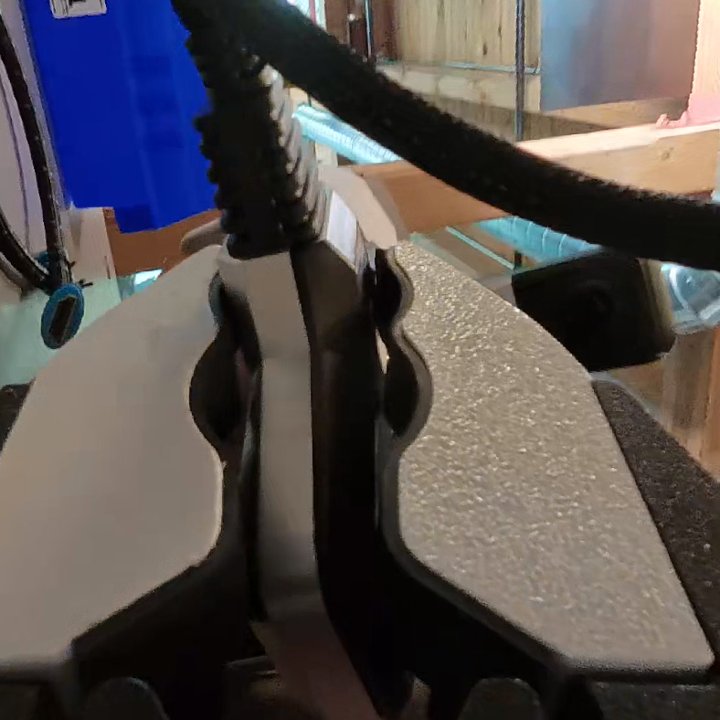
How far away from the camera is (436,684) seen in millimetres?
78

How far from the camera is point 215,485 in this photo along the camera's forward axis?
7.9 centimetres

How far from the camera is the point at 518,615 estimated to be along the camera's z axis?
0.069 m

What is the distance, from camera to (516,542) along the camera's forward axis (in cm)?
7.6

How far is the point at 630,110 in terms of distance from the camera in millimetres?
2493

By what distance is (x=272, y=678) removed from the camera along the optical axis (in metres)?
0.240
